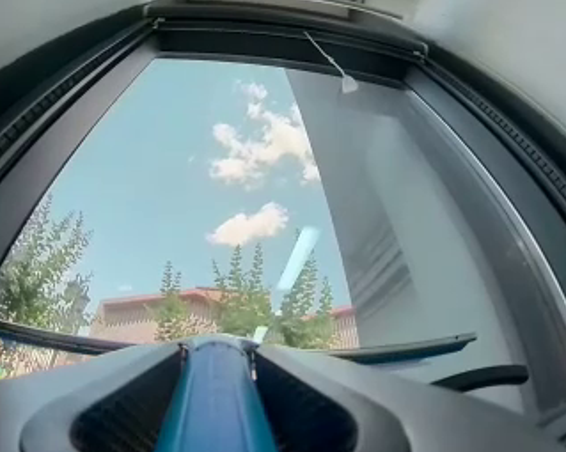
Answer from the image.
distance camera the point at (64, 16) That's 8.8in.
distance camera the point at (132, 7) That's 16.1in.
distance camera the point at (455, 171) That's 19.9in.
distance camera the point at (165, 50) That's 20.7in.
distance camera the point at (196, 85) That's 19.9in.
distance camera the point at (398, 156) That's 20.8in.
